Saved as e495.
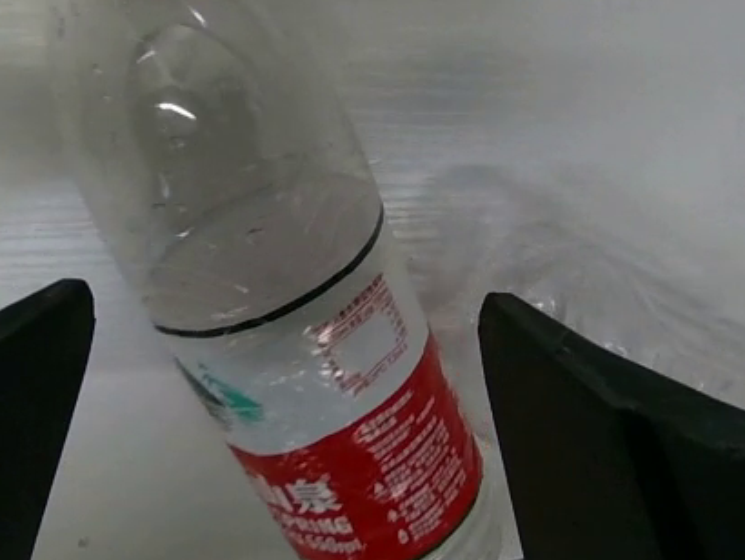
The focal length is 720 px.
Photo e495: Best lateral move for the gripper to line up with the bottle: left.
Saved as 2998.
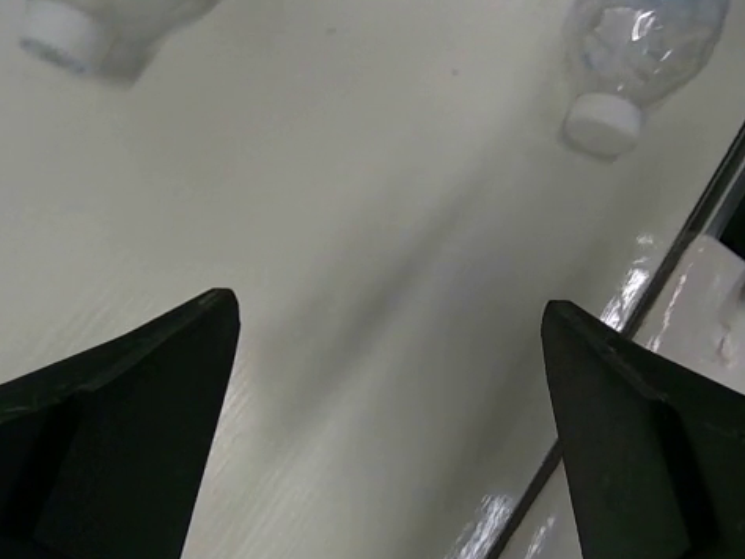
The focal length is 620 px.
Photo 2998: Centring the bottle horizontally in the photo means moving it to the left.
